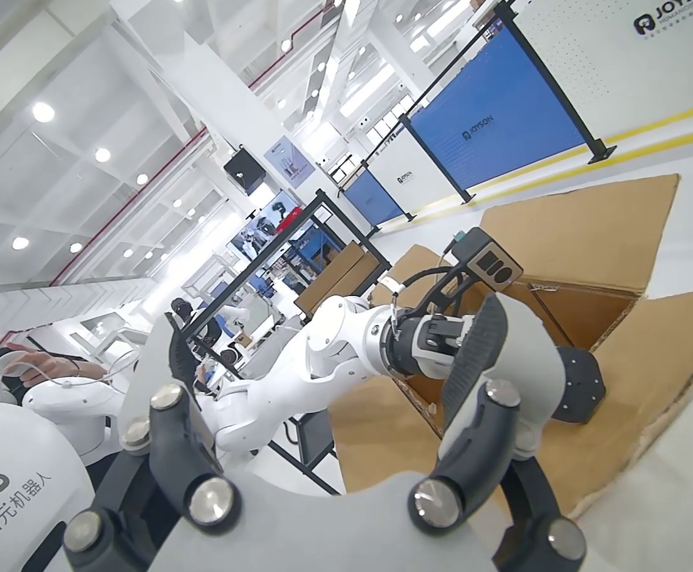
Q: How far is it from point (319, 205) over to point (178, 205), in inches? Roughly is fine. Tell me briefly.
A: About 206 inches, straight-line.
Q: Taking point (129, 478) as the closer one, how much farther is point (449, 99), in inches? Roughly is fine. Tell me briefly.
A: 82 inches.
Q: What's the range from the camera to point (319, 205), in inches? Roughly is fine. Answer in a sentence.
A: It's about 41 inches away.
Q: Could you estimate how far point (178, 205) is from the camera, in inches? Roughly is fine. Answer in a sentence.
A: Its depth is about 206 inches.
